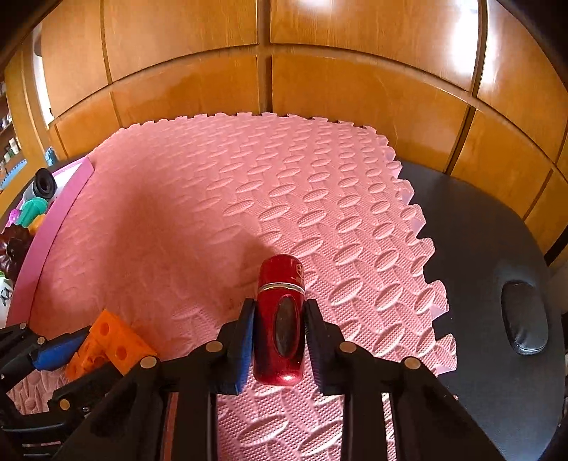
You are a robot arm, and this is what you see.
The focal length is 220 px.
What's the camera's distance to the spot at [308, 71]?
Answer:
It's roughly 270 millimeters from the lens.
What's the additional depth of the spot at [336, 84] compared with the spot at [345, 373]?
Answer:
by 214 millimeters
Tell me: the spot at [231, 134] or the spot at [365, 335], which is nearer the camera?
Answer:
The spot at [365, 335] is nearer the lens.
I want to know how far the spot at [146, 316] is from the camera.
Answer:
Maybe 121 millimeters.
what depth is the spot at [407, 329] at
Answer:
That's 118 millimeters.
